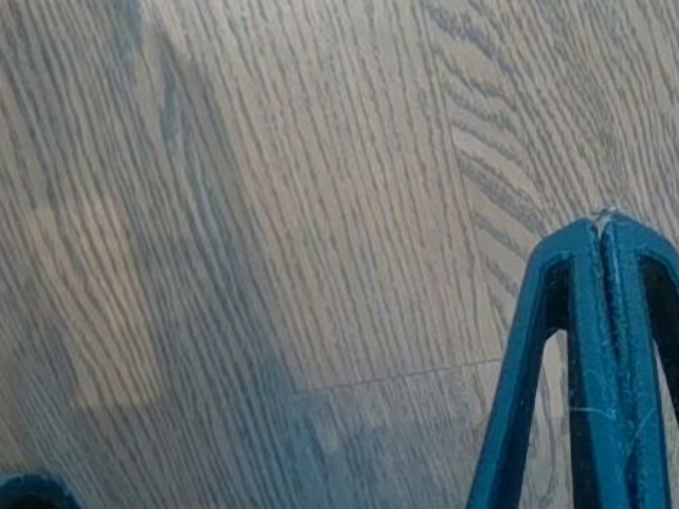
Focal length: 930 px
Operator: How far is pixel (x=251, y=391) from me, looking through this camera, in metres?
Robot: The depth is 0.540 metres.
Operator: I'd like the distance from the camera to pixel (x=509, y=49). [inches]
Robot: About 17.2 inches from the camera.
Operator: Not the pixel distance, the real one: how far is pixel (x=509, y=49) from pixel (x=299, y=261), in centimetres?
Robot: That's roughly 15.7 centimetres.
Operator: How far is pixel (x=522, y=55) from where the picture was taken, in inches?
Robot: Around 17.2 inches.
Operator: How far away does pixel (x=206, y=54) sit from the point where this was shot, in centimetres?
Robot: Depth: 47.1 centimetres.
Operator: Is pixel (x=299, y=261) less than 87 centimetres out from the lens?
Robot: yes
